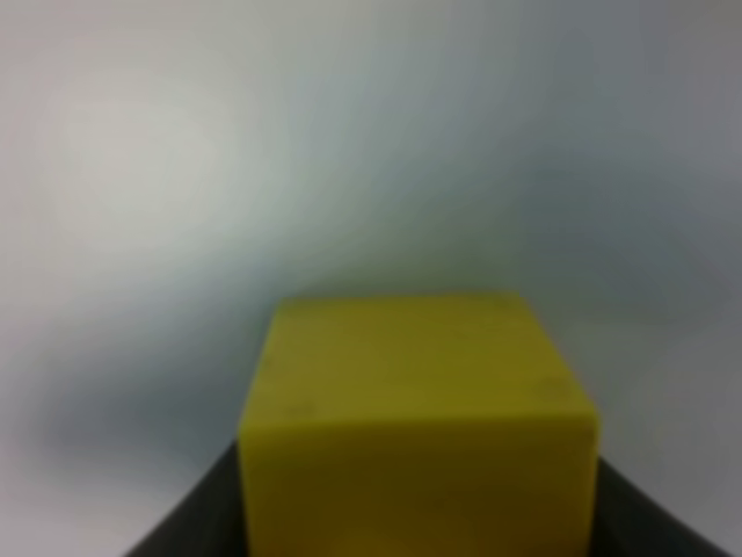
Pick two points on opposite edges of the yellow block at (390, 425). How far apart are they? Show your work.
Actual size ~ 4.0 cm
Opposite edges: (240, 425), (597, 425)
Size in pixels = 597 - 240 = 357 px
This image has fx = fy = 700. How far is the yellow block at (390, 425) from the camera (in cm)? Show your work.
Distance from the camera = focal length * actual size / size in pixels = 700 * 4.0 / 357 = 7.8 cm
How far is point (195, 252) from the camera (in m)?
0.109
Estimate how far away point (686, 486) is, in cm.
9.6
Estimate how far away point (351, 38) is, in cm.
10.2
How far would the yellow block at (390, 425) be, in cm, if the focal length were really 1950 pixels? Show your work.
Distance from the camera = focal length * actual size / size in pixels = 1950 * 4.0 / 357 = 21.8 cm
